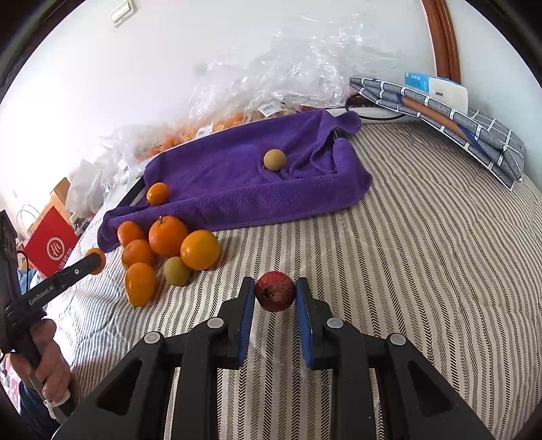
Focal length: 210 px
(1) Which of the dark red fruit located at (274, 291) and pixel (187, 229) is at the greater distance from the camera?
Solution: Pixel (187, 229)
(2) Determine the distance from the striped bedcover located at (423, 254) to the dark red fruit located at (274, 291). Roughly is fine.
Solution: About 11 cm
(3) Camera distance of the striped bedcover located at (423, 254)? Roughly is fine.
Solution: About 13 cm
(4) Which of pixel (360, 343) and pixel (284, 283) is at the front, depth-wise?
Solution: Pixel (360, 343)
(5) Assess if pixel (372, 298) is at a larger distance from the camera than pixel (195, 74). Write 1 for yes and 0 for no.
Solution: 0
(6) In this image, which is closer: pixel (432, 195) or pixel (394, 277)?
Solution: Pixel (394, 277)
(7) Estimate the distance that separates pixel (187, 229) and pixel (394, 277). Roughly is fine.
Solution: About 19 cm
